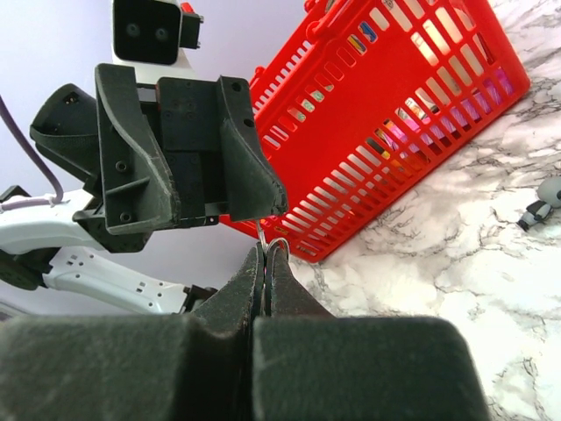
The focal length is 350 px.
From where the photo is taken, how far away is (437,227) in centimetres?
40.2

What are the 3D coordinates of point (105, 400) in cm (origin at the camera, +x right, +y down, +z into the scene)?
(-1.5, 1.6, 3.0)

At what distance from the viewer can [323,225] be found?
0.515 meters

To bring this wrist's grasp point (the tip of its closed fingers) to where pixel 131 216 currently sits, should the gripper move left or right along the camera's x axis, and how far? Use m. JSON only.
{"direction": "left", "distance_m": 0.080}

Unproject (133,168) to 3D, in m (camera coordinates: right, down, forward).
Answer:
(-0.087, -0.025, 0.199)

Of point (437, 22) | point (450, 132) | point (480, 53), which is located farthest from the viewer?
point (450, 132)

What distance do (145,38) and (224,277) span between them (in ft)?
2.276

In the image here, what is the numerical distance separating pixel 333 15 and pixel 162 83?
0.196 m

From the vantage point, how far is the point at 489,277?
12.39 inches

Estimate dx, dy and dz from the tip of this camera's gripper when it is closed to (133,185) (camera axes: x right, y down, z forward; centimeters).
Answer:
(-7.6, -3.4, 3.9)

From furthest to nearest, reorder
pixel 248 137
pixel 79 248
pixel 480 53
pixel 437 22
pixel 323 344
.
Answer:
pixel 79 248, pixel 480 53, pixel 437 22, pixel 248 137, pixel 323 344

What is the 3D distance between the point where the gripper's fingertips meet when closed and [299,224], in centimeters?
36.0

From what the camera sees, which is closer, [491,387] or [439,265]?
[491,387]

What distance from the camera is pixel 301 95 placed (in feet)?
1.251

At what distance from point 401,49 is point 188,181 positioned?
0.273m

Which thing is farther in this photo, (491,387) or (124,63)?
(491,387)

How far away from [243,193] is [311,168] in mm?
251

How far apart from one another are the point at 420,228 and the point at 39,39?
2.482ft

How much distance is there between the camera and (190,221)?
8.81 inches

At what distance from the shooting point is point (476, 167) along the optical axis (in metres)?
0.406

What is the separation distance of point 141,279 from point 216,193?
0.340m

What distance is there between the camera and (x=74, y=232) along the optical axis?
14.55 inches

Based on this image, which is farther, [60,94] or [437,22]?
[437,22]

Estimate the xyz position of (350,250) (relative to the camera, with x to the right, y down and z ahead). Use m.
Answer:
(0.102, 0.057, 0.521)

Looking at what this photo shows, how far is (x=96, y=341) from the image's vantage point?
0.108ft

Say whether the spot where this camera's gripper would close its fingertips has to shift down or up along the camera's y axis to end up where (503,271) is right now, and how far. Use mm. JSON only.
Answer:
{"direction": "down", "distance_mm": 34}

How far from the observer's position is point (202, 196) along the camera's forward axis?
0.743ft
